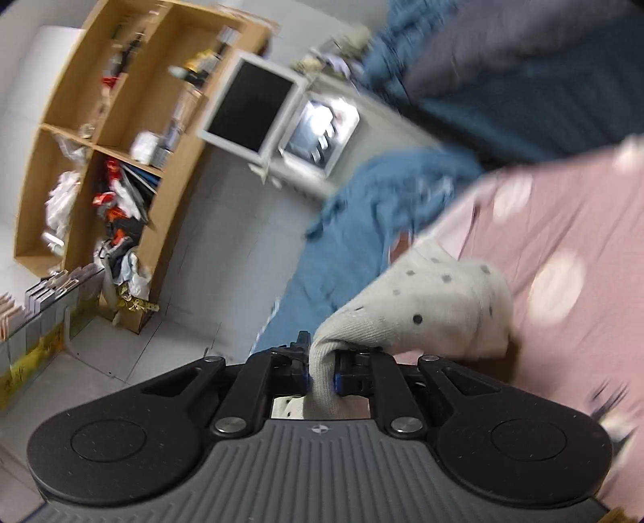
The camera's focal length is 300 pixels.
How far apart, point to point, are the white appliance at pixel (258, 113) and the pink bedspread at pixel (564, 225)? 90.8 centimetres
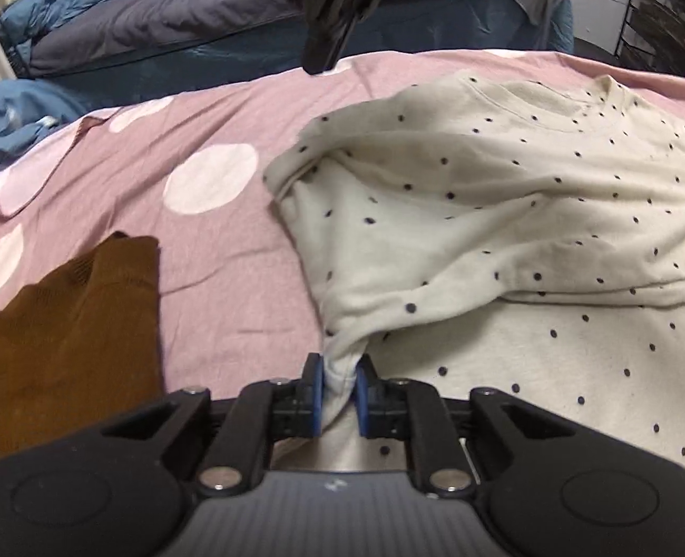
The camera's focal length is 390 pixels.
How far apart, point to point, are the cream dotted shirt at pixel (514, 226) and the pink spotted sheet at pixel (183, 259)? 18.4 centimetres
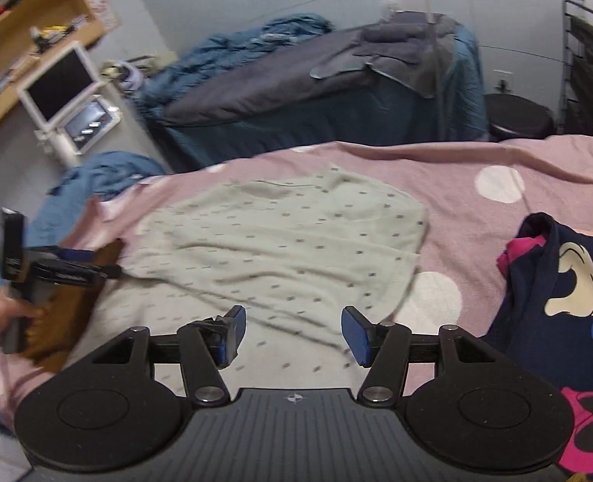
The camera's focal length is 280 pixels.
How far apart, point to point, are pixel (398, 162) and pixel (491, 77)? 107.4 centimetres
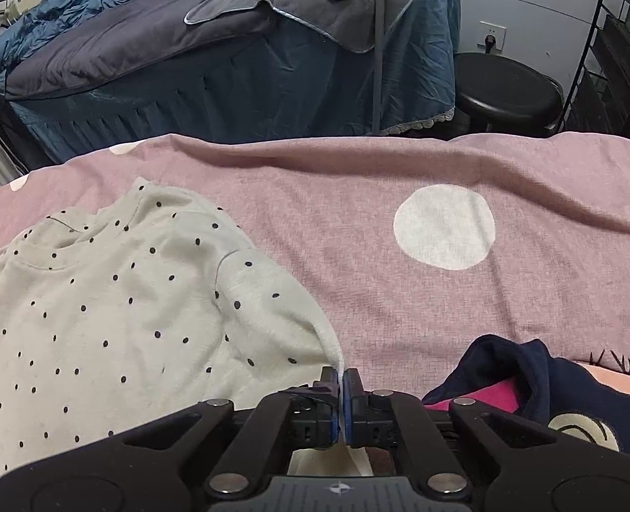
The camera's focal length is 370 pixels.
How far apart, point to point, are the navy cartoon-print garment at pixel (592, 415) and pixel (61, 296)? 30.1 centimetres
